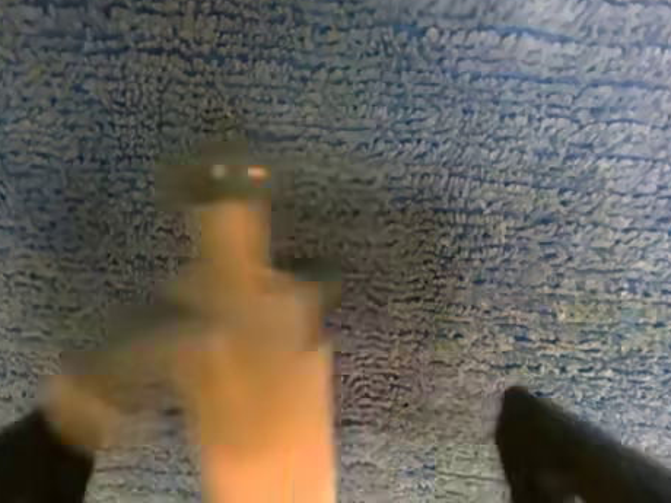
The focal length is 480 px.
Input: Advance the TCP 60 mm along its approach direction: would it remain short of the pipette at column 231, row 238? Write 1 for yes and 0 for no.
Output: 0
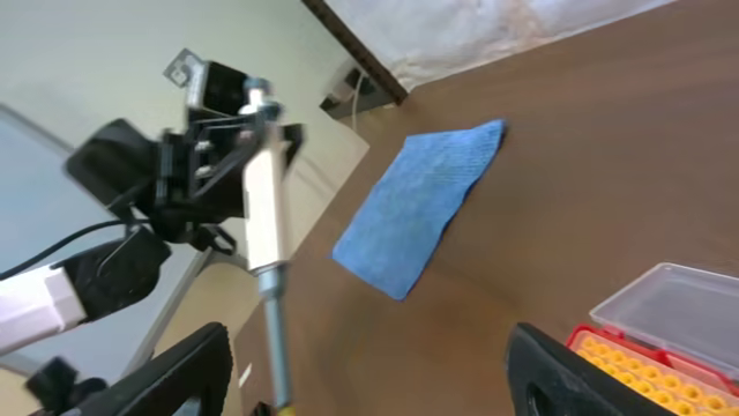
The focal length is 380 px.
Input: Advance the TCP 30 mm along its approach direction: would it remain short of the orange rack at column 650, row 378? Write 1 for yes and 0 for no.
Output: 1
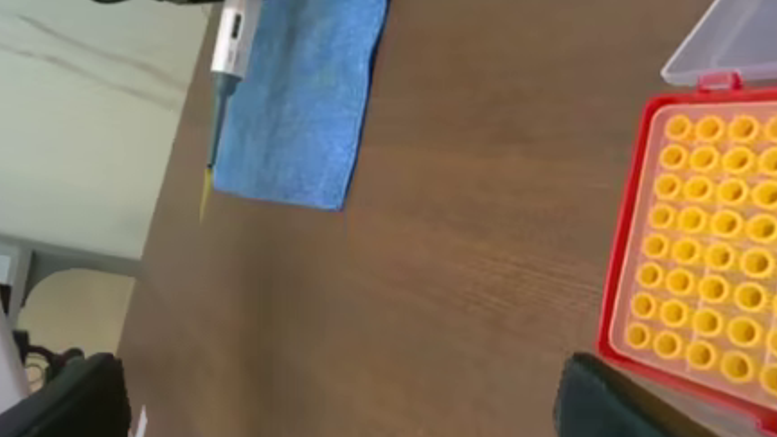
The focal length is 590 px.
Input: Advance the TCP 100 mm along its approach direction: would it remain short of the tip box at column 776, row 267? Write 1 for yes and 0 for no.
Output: 0
